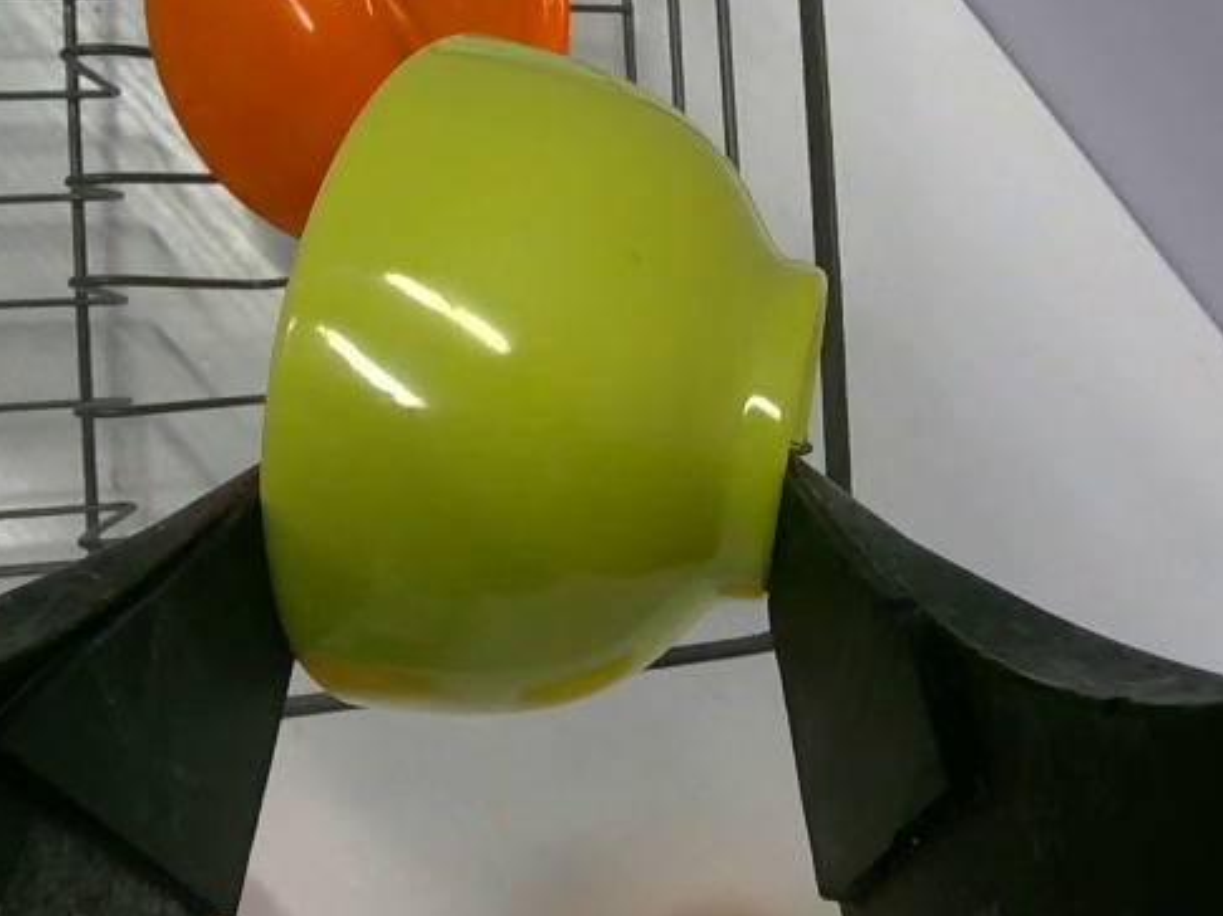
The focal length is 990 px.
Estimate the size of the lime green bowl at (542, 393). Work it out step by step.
Real size ~ 9.0 cm
Opposite edges: (456, 709), (620, 81)
Apparent size = sqrt((620 - 456)**2 + (709 - 81)**2) = 649 px
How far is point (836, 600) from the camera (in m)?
0.106
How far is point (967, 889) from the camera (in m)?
0.072
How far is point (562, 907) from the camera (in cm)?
32.9
